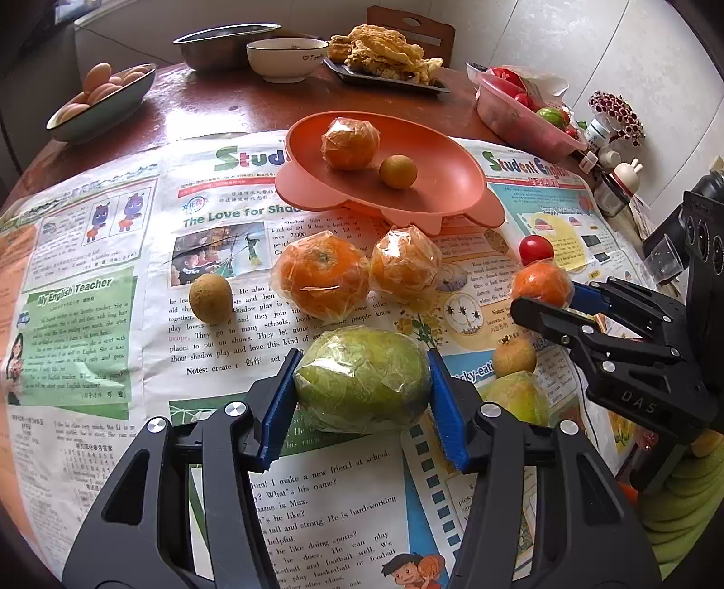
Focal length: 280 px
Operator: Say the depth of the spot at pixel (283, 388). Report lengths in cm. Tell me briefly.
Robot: 9.0cm, roughly.
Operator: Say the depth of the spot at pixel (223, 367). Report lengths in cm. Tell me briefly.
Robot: 11.6cm, roughly.
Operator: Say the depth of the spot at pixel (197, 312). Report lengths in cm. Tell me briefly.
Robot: 11.2cm, roughly.
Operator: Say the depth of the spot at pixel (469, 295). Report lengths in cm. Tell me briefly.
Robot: 16.7cm, roughly.
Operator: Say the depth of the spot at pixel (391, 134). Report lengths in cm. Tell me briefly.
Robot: 22.3cm, roughly.
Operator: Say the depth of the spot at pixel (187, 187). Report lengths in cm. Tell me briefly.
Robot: 16.1cm, roughly.
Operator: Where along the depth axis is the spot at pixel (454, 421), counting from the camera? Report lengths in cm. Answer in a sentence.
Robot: I'd say 7.4cm.
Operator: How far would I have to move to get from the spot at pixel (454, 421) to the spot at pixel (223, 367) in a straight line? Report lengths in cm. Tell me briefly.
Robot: About 10.2cm, straight-line.
